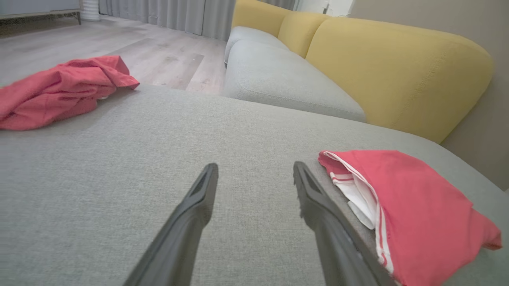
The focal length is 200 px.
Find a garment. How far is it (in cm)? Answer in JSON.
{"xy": [53, 95], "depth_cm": 23.6}
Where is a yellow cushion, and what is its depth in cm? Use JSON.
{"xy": [414, 72], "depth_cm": 66.7}
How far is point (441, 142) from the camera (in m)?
0.817
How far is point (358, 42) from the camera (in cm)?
98.8
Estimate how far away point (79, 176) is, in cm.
20.4
